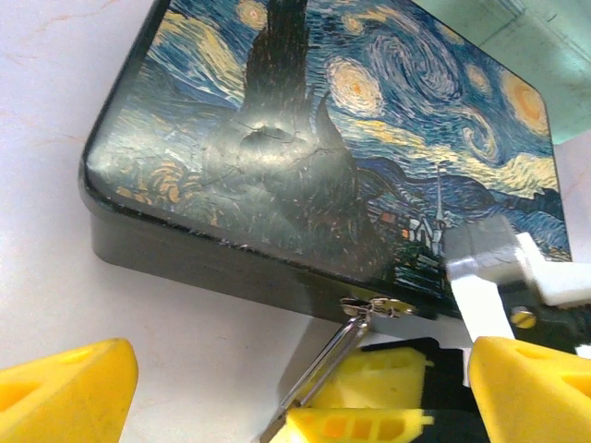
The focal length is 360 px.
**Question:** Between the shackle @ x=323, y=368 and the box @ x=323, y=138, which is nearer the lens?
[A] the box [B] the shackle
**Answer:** [A]

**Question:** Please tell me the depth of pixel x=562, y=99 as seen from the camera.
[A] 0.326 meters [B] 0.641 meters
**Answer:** [A]

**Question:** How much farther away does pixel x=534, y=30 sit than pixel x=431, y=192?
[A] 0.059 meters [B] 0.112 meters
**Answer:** [B]

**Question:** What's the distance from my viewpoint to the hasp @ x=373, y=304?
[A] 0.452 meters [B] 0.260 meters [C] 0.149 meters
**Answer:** [C]

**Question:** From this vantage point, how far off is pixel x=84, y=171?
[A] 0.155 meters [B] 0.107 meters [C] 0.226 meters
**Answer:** [B]

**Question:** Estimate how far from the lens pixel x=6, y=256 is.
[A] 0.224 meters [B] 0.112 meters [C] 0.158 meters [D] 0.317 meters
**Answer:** [C]

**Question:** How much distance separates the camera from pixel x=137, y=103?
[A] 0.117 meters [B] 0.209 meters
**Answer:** [A]

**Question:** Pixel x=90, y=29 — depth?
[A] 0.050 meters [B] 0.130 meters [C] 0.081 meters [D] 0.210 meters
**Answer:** [D]

